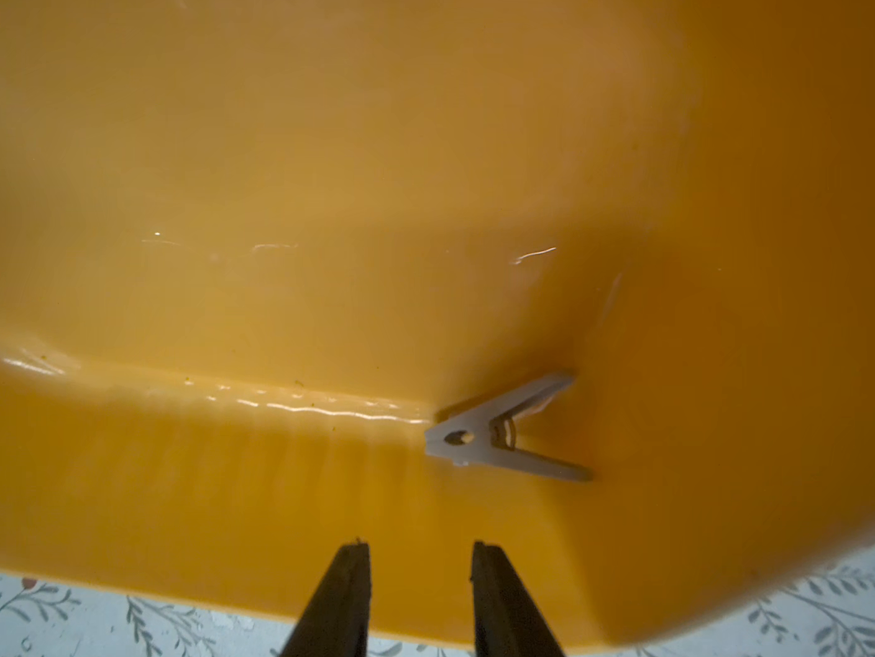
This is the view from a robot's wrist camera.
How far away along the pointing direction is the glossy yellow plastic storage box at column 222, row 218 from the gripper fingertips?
around 6.1 cm
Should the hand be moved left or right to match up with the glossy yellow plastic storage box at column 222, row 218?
left
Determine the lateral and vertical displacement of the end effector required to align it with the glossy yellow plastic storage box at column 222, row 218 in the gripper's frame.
left: 5.9 cm, up: 6.1 cm
